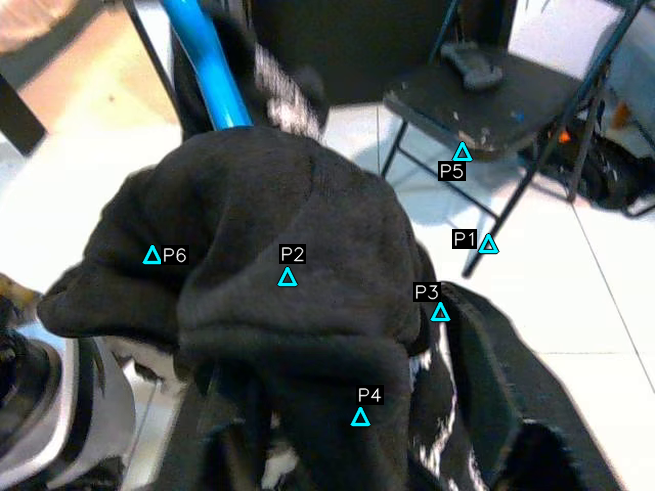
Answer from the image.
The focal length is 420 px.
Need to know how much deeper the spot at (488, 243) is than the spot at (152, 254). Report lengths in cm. 91.3
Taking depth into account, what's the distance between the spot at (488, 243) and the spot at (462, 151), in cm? 31.3
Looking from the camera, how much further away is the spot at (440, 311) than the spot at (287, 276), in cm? 2.5
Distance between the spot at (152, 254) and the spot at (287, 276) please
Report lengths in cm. 4.4
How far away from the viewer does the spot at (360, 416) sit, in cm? 7.1
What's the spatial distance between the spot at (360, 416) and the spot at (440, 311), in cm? 3.4
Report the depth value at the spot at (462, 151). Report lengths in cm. 79.2
